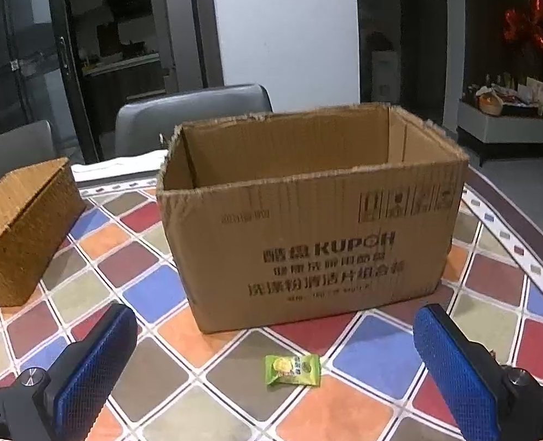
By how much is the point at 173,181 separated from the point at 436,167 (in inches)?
8.00

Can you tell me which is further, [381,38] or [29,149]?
[381,38]

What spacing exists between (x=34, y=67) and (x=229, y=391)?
180.0cm

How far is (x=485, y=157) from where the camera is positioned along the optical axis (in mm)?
2068

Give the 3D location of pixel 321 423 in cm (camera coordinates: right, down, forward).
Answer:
(3.6, 15.0, 21.5)

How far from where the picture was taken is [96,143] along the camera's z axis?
1554mm

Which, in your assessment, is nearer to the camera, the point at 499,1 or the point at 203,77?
the point at 203,77

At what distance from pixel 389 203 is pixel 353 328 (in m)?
0.123

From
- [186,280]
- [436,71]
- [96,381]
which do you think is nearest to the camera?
[96,381]

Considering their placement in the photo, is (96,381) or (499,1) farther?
(499,1)

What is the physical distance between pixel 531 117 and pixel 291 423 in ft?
8.662

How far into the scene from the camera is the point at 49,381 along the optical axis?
2.51 inches

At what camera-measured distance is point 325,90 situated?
4.531ft

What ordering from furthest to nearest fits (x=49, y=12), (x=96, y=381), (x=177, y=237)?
(x=49, y=12) > (x=177, y=237) > (x=96, y=381)

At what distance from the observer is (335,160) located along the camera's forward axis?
366 mm

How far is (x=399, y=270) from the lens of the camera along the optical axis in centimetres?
27.4

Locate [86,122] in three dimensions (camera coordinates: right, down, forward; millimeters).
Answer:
(-924, -480, 1450)

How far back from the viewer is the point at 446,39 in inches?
87.00

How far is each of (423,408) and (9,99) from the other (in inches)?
81.04

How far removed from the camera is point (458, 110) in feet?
7.214

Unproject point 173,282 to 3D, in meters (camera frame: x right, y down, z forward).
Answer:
(-0.108, 0.069, 0.360)

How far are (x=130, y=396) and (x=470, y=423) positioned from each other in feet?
0.868

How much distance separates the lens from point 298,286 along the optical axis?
0.270 m
